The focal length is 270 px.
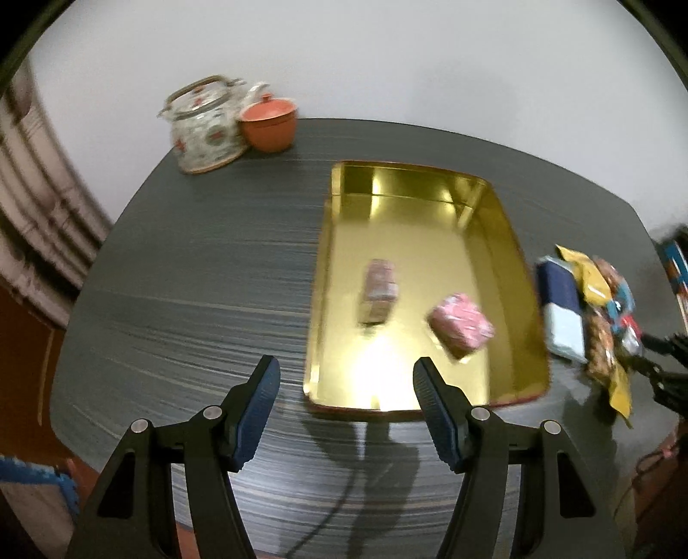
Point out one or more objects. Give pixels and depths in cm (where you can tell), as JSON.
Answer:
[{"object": "curtain", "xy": [39, 194]}, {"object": "orange lidded cup", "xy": [269, 123], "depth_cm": 28.8}, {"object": "gold-lined toffee tin", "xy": [508, 241], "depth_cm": 21.8}, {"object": "brown-pink wrapped snack", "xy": [379, 288], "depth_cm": 17.9}, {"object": "floral teapot", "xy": [204, 125], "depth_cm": 27.2}]

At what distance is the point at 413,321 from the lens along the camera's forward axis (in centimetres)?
21.7

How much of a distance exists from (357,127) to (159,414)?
0.476m

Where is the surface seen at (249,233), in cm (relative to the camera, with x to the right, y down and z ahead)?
(-10.0, -5.6, 26.4)

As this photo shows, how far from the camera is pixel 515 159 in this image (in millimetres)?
375

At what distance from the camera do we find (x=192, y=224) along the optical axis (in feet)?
0.893

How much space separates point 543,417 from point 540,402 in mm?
17

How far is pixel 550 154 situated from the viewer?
377mm

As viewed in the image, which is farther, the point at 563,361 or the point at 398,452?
the point at 563,361

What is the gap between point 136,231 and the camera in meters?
0.270

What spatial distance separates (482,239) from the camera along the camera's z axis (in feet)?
0.860

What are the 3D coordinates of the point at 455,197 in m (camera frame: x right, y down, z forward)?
(0.131, -0.105, 0.279)

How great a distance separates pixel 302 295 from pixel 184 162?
29.3 centimetres

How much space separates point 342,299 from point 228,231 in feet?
0.490

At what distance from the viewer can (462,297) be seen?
7.87 inches

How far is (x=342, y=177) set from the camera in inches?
10.39

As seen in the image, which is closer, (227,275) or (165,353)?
(165,353)
